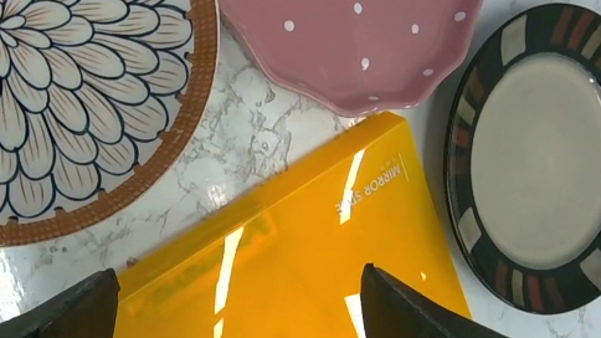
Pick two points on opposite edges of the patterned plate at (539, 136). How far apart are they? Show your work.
Real span ≈ 21.7 cm
Opposite edges: (538, 8), (538, 312)
Apparent span = 312 - 8 = 304 px
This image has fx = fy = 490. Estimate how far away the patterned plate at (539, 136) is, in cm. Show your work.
Depth = focal length * real span / apparent span = 490 * 21.7 / 304 = 35.0 cm
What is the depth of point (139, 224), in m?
0.272
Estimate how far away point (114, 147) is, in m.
0.246
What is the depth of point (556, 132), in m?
0.379
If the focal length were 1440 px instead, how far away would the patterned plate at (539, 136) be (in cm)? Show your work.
Depth = focal length * real span / apparent span = 1440 * 21.7 / 304 = 102.8 cm
